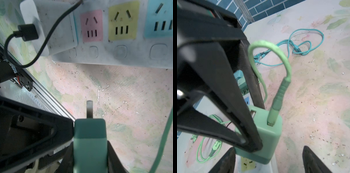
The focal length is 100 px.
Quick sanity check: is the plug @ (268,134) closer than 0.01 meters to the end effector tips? No.
